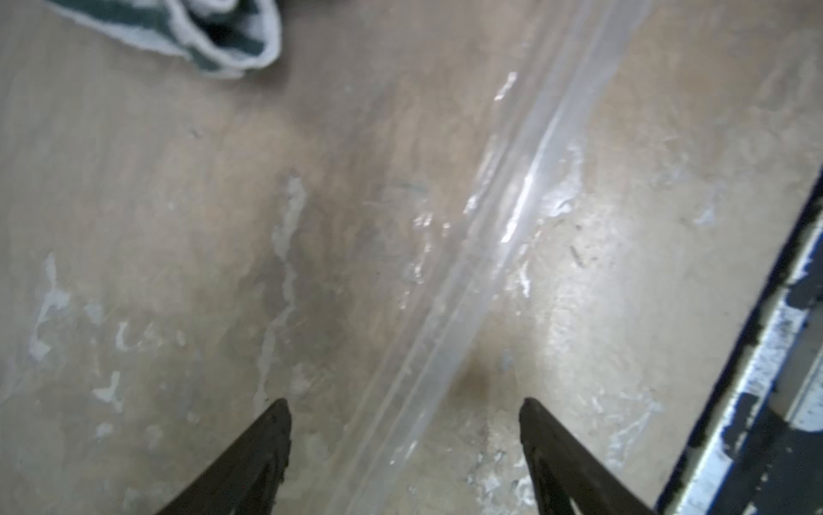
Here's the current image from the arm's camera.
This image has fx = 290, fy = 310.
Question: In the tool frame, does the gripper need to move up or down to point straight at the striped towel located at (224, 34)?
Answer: up

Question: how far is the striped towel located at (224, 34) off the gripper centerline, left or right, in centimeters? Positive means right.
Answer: -7.1

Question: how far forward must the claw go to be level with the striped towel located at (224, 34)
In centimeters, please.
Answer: 7.2

